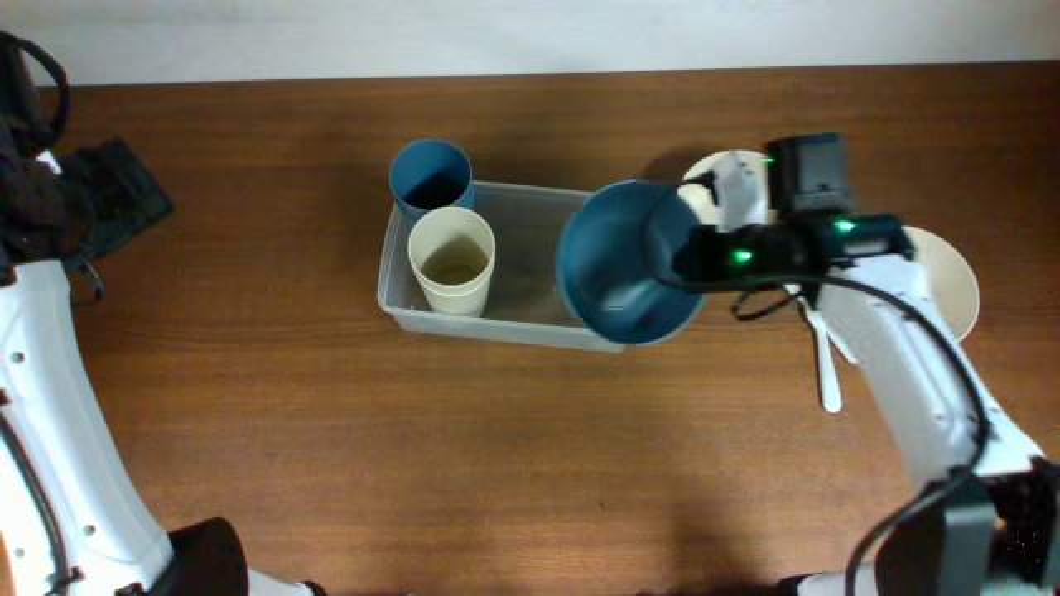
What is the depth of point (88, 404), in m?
0.403
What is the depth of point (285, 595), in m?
0.636
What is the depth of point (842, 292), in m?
0.542
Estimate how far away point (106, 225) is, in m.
0.536
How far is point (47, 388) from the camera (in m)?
0.372
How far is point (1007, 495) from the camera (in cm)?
45.5
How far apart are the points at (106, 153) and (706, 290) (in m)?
0.516
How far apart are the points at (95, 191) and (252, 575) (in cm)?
30.6
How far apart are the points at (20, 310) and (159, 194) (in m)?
0.222
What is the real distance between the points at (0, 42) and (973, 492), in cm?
60.2
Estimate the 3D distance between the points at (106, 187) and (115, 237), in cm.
3.5
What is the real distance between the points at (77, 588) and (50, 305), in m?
0.143
